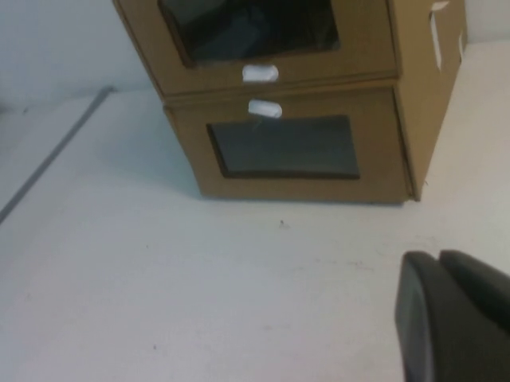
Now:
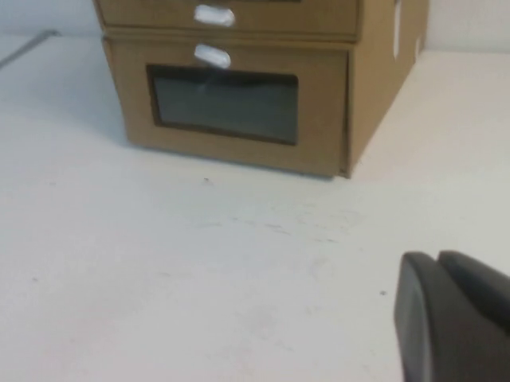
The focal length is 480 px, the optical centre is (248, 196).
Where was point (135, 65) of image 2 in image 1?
[195, 127]
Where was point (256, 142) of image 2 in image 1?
[319, 179]
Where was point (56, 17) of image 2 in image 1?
[111, 76]
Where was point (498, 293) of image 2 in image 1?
on the gripper
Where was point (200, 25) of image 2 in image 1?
[248, 84]
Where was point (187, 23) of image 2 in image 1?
[236, 84]
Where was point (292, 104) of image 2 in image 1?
[349, 140]
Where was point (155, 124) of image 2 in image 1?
[224, 176]
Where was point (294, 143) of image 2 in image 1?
[357, 176]
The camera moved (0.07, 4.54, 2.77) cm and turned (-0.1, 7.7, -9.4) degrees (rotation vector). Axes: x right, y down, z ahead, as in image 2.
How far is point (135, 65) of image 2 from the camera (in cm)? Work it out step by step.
In image 1: (195, 127)
Lens distortion: small
With the camera's turn undone = (195, 127) rotated by (0.1, -7.7, 9.4) degrees = (141, 111)
Shift in y = 111 − 65 = 46 px
Pixels from centre = 111 − 196 = -85 px
Depth = (focal length × move down − pixels from centre × move ahead) / shift = (480 × 4.54 − (-85) × 2.77) / 46 = (2179.2 − (-235.45)) / 46 = 2414.65 / 46 = 52.5 cm
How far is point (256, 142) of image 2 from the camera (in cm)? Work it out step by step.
In image 1: (319, 179)
Lens distortion: small
With the camera's turn undone = (319, 179) rotated by (0.1, -7.7, 9.4) degrees = (256, 185)
Shift in y = 185 − 142 = 43 px
Pixels from centre = 185 − 196 = -11 px
Depth = (focal length × move down − pixels from centre × move ahead) / shift = (480 × 4.54 − (-11) × 2.77) / 43 = (2179.2 − (-30.47)) / 43 = 2209.67 / 43 = 51.4 cm
